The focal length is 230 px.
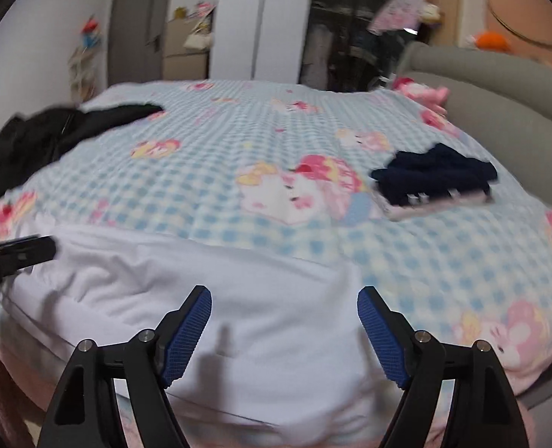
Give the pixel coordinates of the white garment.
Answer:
(215, 291)

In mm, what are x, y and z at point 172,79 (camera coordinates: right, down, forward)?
(-971, -1357, 1721)

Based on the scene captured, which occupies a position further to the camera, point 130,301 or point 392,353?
point 130,301

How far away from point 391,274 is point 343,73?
6.764 ft

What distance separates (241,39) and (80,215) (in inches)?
76.74

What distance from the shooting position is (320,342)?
0.131 m

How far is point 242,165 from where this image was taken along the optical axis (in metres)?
0.356

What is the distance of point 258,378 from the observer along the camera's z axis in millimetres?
115

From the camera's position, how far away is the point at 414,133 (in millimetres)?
515

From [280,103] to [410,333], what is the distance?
0.867 m

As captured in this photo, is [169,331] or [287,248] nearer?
[169,331]

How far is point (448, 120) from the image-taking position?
0.633 metres

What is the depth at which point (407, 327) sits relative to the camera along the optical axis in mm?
72

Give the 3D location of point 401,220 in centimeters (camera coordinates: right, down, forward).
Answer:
(16.8, -0.6, 28.1)

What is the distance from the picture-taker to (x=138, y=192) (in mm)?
265

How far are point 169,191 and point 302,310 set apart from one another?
0.747ft

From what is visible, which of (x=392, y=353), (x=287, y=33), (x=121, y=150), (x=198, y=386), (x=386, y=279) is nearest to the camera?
(x=392, y=353)

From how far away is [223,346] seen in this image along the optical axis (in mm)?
125
